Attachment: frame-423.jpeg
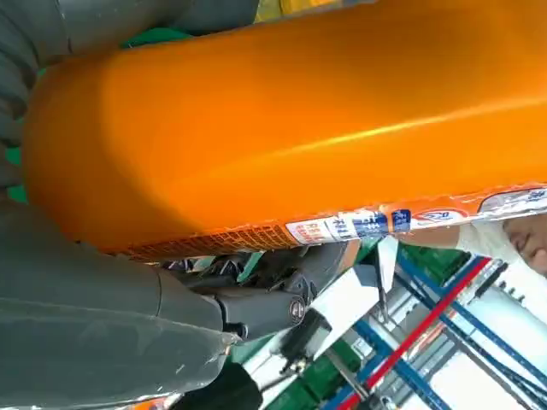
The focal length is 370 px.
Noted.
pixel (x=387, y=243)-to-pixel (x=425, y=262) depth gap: 160.7 cm
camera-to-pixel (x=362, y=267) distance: 88.3 cm
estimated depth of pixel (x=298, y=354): 85.8 cm
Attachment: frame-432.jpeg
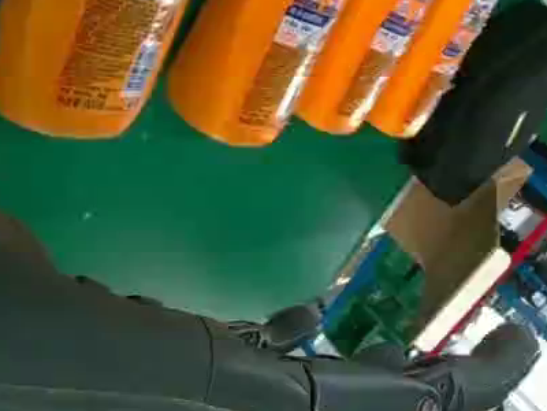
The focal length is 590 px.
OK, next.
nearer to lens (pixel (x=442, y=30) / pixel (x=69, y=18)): pixel (x=69, y=18)
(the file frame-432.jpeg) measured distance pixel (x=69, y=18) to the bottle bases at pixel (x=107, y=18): 1.5 cm
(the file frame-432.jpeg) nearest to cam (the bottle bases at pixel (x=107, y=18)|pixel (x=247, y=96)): the bottle bases at pixel (x=107, y=18)
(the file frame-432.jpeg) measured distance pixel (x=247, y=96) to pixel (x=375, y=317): 277.0 cm
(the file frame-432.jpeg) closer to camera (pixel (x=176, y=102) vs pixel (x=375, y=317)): pixel (x=176, y=102)
